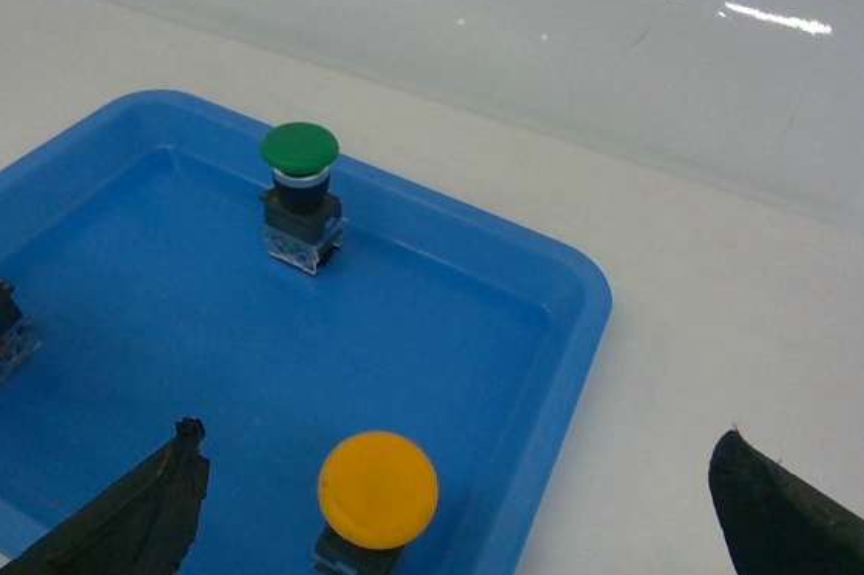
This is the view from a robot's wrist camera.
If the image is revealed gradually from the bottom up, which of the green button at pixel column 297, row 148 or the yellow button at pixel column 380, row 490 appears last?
the green button
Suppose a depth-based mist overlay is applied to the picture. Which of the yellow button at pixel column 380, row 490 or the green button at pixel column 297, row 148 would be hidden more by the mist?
the green button
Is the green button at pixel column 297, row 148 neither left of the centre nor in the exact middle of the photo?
no
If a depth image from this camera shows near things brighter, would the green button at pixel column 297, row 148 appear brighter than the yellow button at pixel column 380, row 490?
no
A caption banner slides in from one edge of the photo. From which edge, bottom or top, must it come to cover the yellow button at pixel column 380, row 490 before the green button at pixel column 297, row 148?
bottom
